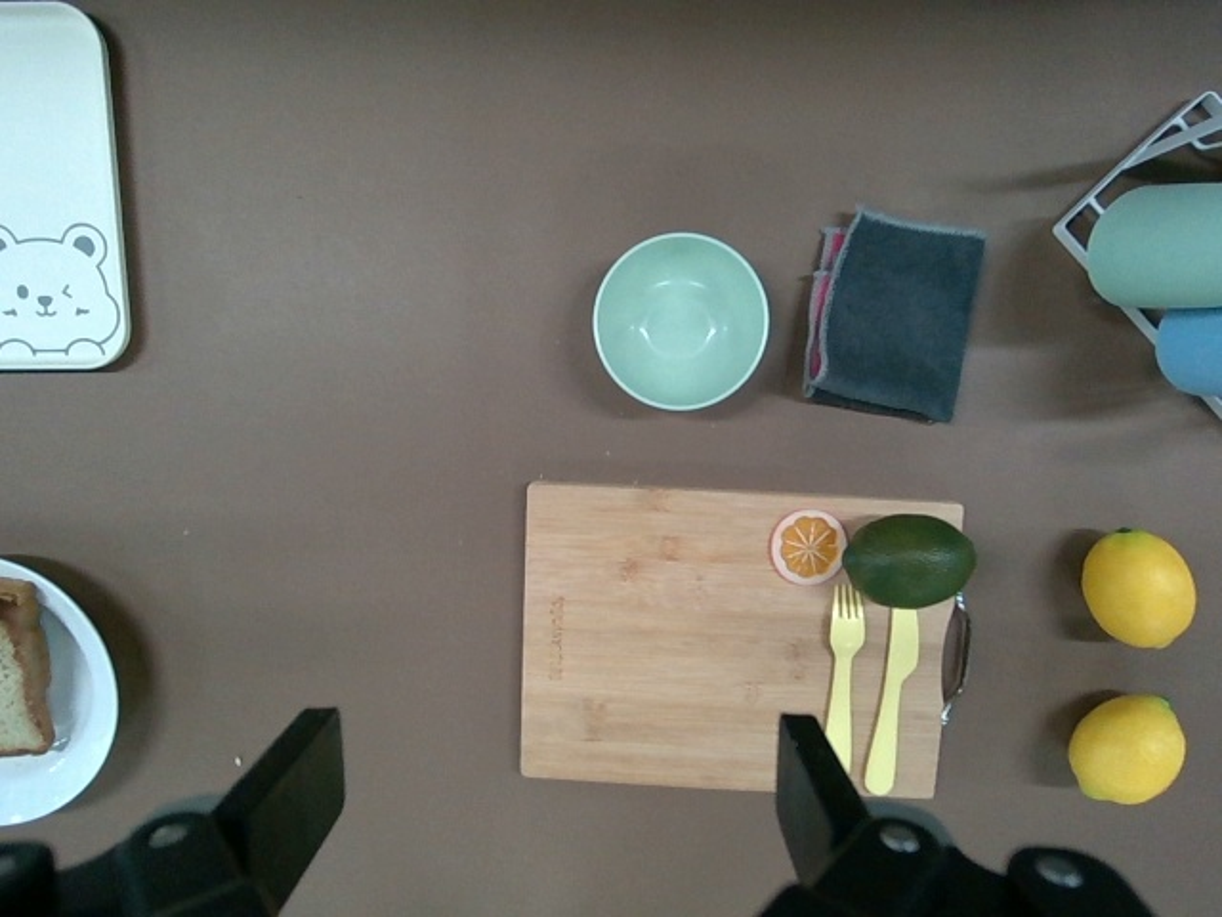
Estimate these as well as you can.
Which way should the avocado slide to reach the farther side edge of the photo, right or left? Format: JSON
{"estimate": "left"}
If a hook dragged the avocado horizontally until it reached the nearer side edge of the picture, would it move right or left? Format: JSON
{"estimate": "right"}
